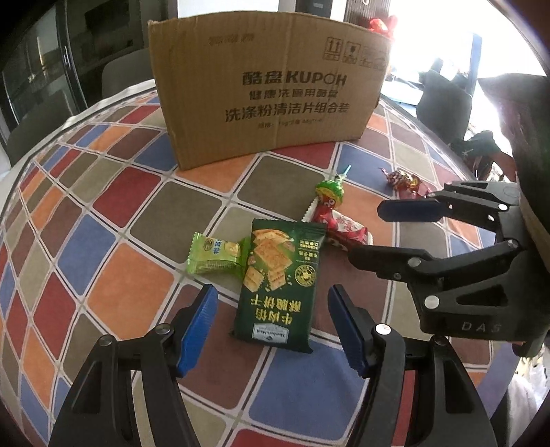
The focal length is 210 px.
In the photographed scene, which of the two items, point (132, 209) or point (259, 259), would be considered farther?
point (132, 209)

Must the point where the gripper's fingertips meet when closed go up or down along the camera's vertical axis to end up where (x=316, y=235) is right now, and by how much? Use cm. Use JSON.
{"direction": "up", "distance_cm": 3.4}

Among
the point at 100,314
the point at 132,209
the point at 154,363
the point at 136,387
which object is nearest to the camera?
the point at 154,363

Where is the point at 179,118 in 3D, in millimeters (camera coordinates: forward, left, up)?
(142, 76, 95)

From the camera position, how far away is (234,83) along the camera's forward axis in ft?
0.440

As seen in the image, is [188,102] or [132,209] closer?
[188,102]

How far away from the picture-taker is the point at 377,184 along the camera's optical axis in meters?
0.205

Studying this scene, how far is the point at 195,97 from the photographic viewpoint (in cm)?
13.2

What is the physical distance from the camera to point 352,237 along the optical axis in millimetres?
145

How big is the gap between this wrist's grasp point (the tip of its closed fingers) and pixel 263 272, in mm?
12

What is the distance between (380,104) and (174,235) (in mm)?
458

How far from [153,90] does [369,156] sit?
47.4 centimetres

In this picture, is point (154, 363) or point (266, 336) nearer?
point (154, 363)

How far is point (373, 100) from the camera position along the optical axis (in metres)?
0.187

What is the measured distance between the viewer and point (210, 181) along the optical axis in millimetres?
191

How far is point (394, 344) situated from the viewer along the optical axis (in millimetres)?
62

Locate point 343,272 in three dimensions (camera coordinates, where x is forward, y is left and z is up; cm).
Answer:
(15.2, -5.4, -2.9)

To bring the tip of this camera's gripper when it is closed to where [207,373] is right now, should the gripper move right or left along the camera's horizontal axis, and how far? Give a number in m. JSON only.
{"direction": "left", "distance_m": 0.041}

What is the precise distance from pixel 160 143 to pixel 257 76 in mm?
159

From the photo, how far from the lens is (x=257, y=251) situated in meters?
0.136

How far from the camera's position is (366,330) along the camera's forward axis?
7.4cm

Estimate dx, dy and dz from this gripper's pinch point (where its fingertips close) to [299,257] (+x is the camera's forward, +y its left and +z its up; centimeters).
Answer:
(0.4, -1.7, 2.0)

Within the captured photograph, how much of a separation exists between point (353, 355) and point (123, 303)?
156mm

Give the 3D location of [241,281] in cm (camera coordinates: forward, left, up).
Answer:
(14.4, 2.2, -3.3)

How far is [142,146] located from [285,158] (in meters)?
0.186

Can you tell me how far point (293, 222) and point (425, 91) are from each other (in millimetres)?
1487

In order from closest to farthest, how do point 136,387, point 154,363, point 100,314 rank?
1. point 154,363
2. point 136,387
3. point 100,314
